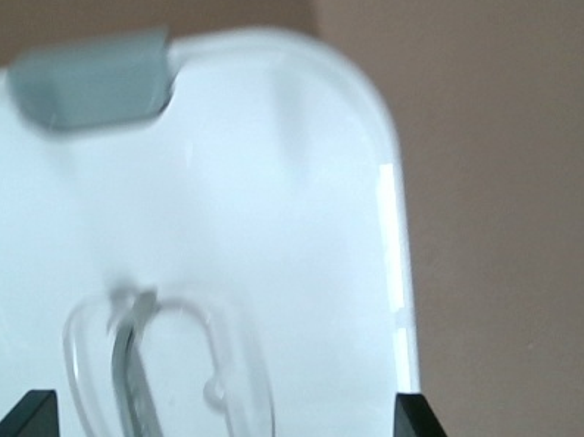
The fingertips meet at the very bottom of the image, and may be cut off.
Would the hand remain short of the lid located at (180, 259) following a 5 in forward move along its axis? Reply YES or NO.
NO
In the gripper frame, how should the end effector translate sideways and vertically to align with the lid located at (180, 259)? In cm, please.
You'd move 2.6 cm left and 3.1 cm up.
